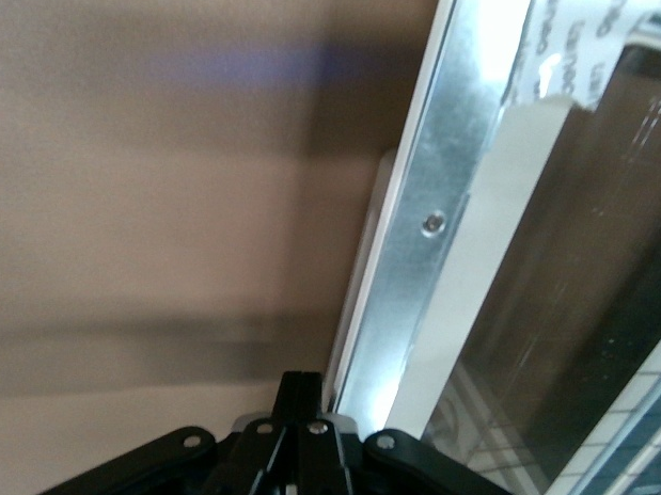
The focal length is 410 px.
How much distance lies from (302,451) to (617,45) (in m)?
0.120

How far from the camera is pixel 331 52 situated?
0.117 m

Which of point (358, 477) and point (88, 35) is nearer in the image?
point (358, 477)

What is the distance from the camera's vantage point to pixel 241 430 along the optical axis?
0.358 ft

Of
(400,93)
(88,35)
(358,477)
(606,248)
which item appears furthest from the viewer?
(606,248)

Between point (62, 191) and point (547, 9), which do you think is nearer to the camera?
point (547, 9)

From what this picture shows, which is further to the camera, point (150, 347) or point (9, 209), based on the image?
point (150, 347)

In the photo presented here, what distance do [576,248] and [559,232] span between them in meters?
0.015

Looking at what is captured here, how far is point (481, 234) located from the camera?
0.116 m

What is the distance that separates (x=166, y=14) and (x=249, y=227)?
0.212 feet

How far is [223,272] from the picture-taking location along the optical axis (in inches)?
5.68

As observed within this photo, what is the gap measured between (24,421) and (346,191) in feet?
0.492

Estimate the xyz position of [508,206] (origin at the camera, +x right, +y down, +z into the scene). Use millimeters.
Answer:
(49, -11, 113)

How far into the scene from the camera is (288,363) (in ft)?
0.571

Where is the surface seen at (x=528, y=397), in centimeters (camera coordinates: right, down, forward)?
(10.9, 8.3, 22.4)

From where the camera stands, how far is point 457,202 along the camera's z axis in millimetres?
106

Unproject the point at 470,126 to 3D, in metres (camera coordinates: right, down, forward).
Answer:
(0.033, -0.029, 0.097)

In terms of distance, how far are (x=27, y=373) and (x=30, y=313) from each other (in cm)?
2.8

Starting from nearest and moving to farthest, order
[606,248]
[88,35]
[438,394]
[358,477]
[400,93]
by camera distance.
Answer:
[358,477] → [88,35] → [400,93] → [438,394] → [606,248]

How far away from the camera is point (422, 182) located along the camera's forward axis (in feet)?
0.334

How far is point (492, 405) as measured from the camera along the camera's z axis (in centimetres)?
22.3

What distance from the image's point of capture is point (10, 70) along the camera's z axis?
0.333 ft

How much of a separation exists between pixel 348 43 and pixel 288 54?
0.69 inches
